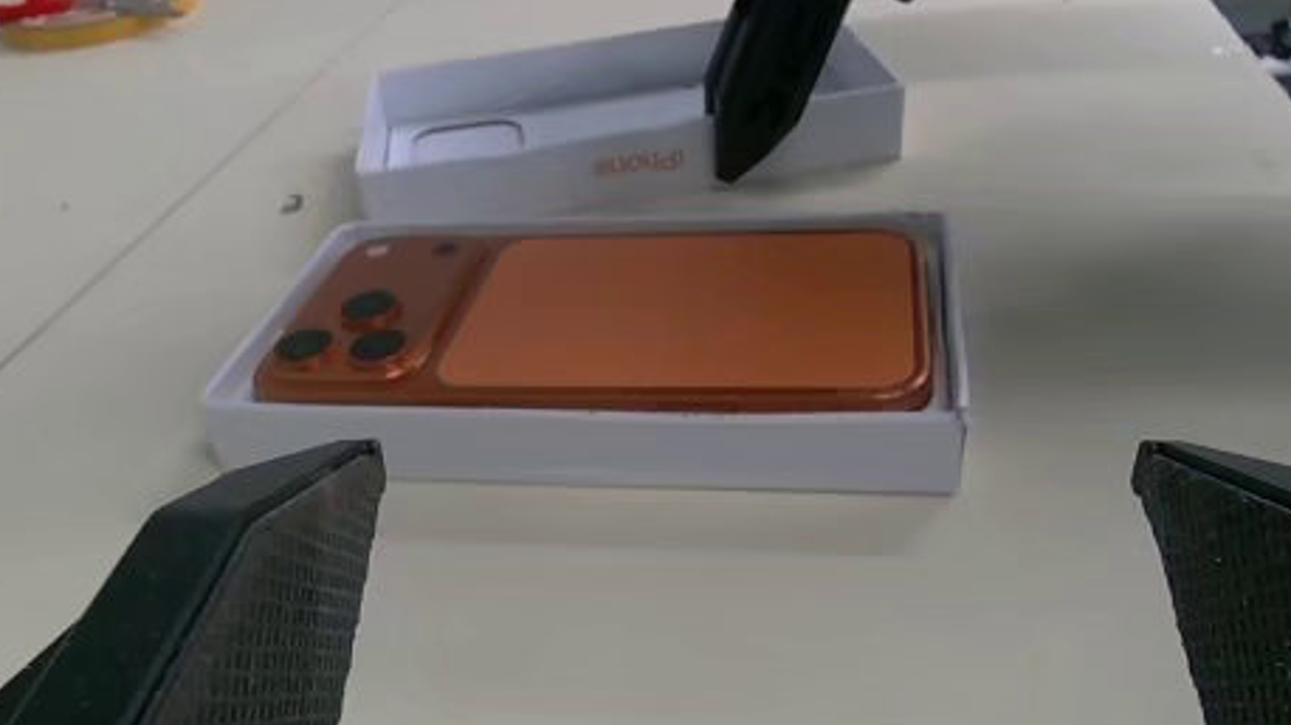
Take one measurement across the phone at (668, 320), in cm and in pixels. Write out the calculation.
Real size ≈ 15.9 cm
Edge pixels: (291, 320), (931, 320)
Size in the image = 931 − 291 = 640 px
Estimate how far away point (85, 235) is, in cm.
39.9
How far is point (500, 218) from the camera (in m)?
0.374
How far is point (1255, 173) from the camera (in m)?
0.360
